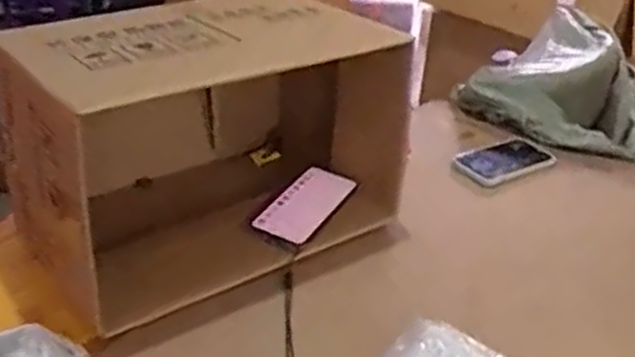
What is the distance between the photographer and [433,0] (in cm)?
270.2

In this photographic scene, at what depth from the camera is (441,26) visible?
100.86 inches

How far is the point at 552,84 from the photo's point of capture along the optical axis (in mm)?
1340

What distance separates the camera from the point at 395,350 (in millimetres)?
740

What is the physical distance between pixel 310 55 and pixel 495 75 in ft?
1.796

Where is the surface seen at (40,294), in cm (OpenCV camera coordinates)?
(-31.5, 13.2, 85.4)

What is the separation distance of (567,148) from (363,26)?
1.744 feet

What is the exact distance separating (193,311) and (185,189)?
31.4 cm

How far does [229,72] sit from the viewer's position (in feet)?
2.388

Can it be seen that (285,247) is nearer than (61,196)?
No

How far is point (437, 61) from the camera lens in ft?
8.503

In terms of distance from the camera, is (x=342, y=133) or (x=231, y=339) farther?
(x=342, y=133)

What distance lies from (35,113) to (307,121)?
0.485 meters

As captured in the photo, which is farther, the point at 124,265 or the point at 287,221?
the point at 287,221

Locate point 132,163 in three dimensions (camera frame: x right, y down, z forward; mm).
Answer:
(-257, -21, 1037)

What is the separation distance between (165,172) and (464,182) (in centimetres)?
43.6

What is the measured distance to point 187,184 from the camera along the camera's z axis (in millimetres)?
1088

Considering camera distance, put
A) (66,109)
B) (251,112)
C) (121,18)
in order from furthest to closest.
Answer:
(251,112)
(121,18)
(66,109)

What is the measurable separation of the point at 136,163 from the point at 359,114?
0.324 metres

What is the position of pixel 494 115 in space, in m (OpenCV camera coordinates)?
(0.304, -0.108, 1.262)

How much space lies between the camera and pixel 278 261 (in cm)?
86.5

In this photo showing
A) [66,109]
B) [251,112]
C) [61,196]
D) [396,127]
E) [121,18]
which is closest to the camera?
[66,109]

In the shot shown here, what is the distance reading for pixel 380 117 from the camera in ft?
3.159
